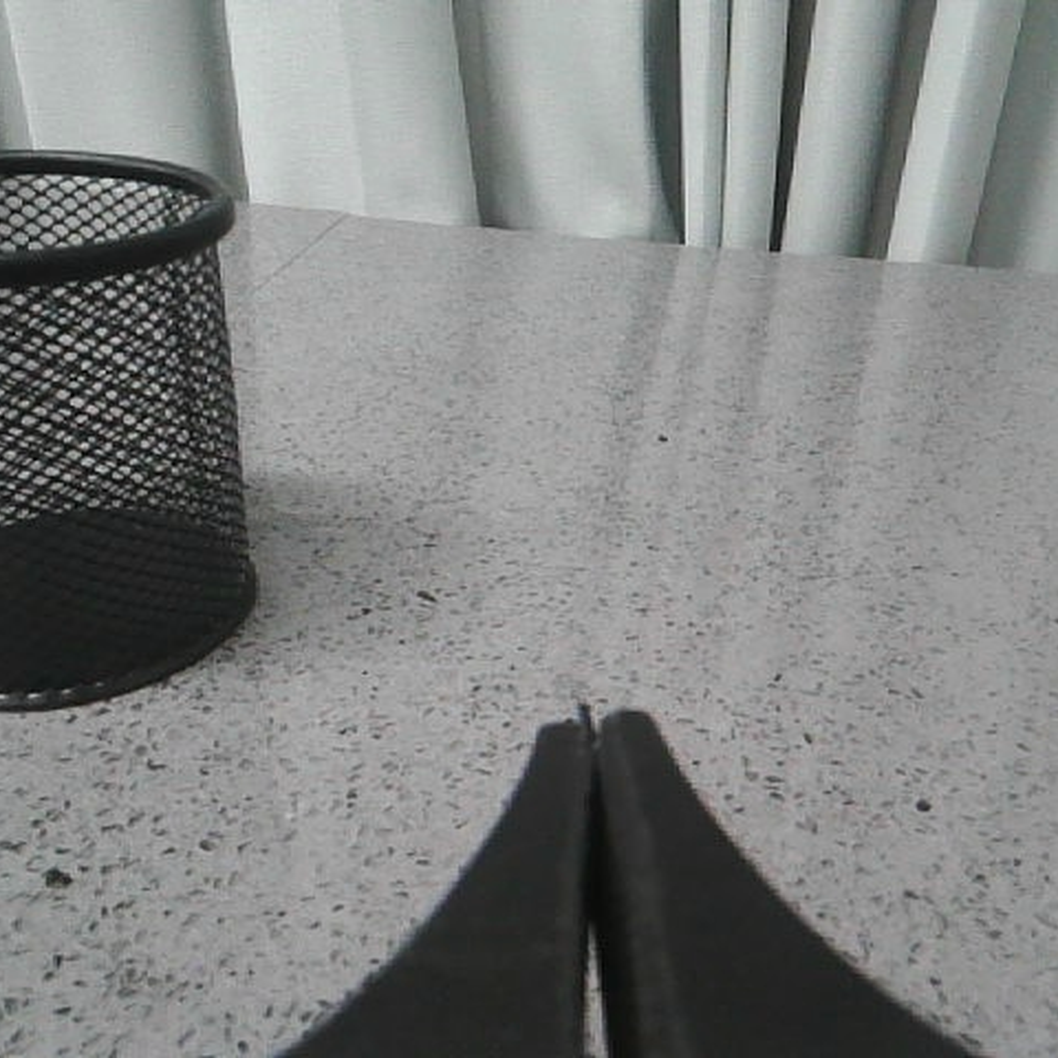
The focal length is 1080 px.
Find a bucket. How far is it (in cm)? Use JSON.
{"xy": [60, 422], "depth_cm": 19.9}
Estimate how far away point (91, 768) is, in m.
0.210
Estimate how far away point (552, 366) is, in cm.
41.1
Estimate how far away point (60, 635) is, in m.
0.219
